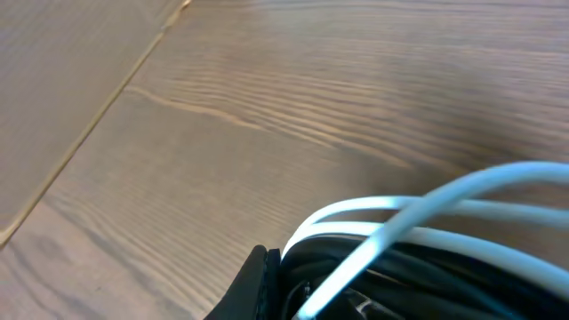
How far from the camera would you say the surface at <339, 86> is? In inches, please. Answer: 12.4 in.
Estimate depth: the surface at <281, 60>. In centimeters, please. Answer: 36.7 cm.
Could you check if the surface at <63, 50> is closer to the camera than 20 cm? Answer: No.
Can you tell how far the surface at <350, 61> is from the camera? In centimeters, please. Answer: 32.5 cm.
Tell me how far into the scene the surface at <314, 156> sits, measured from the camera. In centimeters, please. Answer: 28.6 cm.
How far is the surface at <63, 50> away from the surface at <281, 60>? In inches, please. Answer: 11.9 in.
